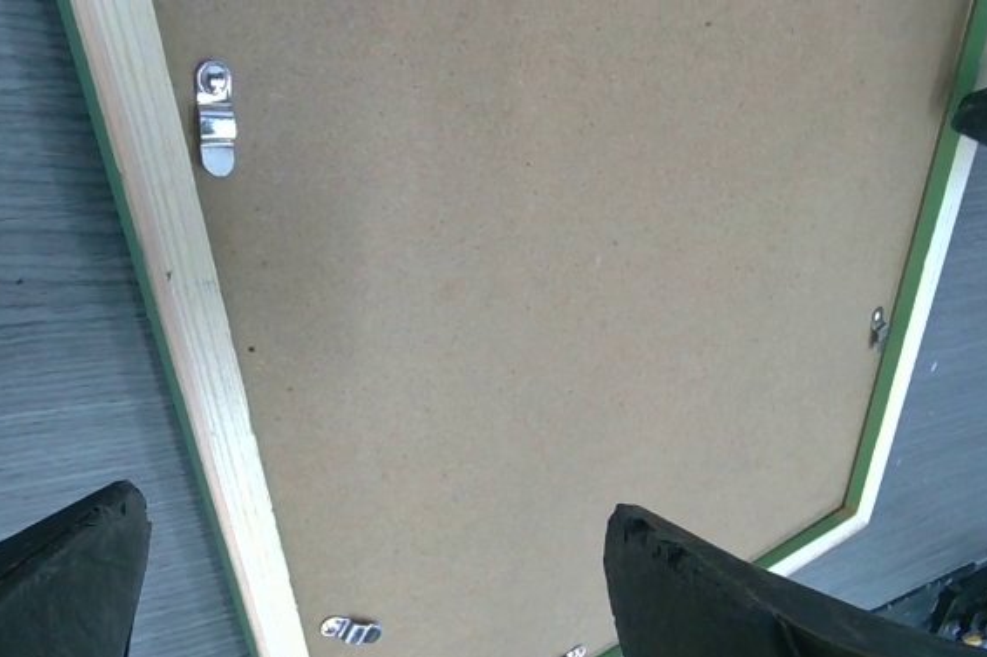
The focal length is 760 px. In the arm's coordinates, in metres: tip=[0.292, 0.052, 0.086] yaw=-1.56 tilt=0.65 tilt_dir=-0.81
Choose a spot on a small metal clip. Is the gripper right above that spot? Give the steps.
Small metal clip: at (356, 631)
Where the gripper would land: (265, 396)
Error right in the picture ≈ 0.026 m
Error up in the picture ≈ -0.095 m
Picture right, in the arm's axes = (cos(yaw), sin(yaw)) = (cos(-1.56), sin(-1.56)) = (0.011, -1.000)
Picture up, in the arm's axes = (-sin(yaw), cos(yaw)) = (1.000, 0.011)
Move = error right · picture right + error up · picture up = 0.026 · (0.011, -1.000) + (-0.095) · (1.000, 0.011) = (-0.095, -0.027) m
Goal = tip + move = (0.292, 0.052) + (-0.095, -0.027) = (0.197, 0.025) m
Length of the move = √((-0.095)² + (-0.027)²) = 0.099 m
Lined up (within 0.02 m)? 0.099 ≥ 0.02, so no
